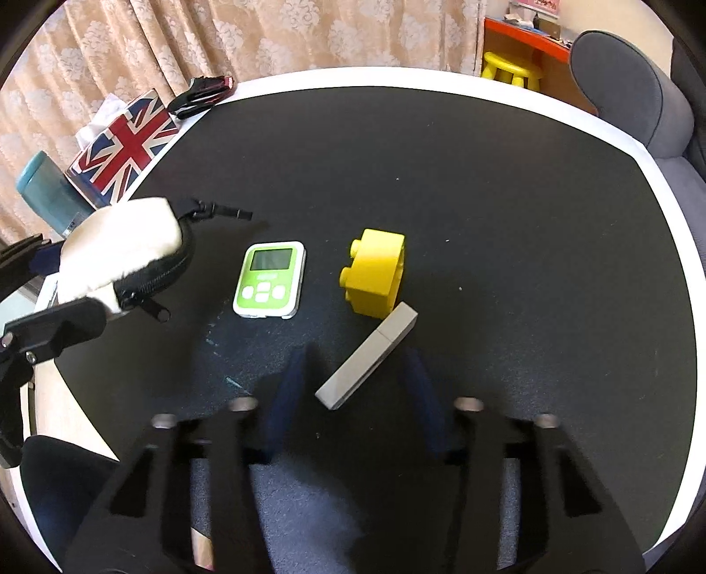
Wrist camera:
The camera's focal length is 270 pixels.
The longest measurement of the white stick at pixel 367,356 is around 0.06 m.
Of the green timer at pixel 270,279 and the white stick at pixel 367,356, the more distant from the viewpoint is the green timer.
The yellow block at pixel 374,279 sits 0.11 m from the camera.
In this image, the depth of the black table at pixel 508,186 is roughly 0.17 m.
